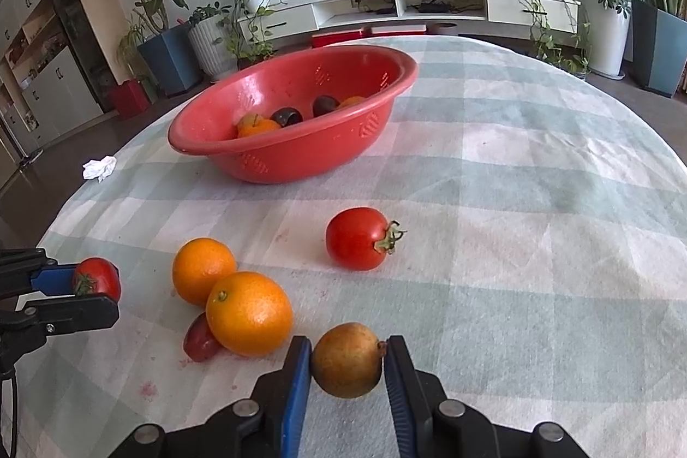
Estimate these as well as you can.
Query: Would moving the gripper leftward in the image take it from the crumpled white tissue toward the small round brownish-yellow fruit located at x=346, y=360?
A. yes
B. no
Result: B
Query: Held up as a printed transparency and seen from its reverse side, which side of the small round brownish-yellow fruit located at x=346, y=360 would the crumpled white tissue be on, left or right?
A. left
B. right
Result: B
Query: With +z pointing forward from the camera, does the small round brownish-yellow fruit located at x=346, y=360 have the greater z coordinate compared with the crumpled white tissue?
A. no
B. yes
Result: A
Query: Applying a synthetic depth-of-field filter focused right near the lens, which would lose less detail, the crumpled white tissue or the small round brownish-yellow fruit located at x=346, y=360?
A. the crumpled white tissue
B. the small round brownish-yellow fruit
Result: B
